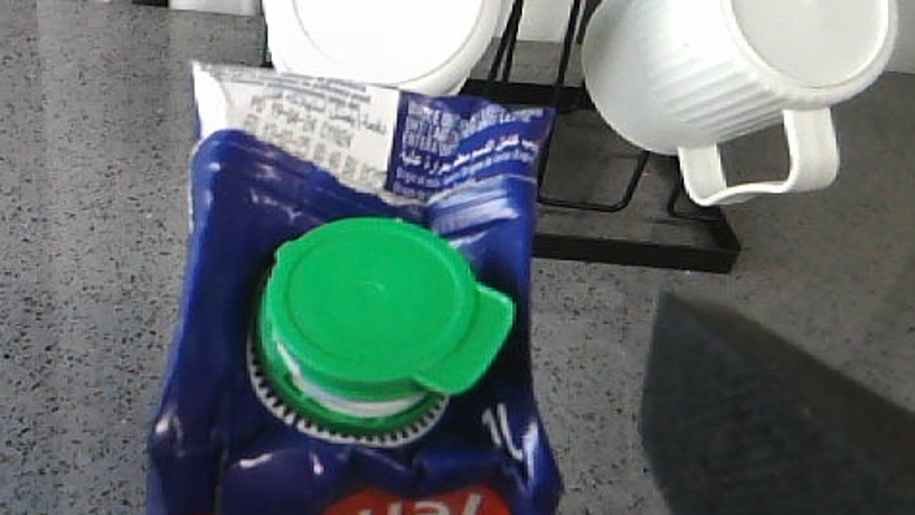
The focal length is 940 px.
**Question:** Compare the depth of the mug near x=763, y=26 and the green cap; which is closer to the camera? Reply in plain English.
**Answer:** Of the green cap and the mug near x=763, y=26, the one nearer the lens is the green cap.

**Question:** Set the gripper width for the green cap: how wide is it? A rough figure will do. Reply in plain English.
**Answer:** The green cap has a width of 3 cm.

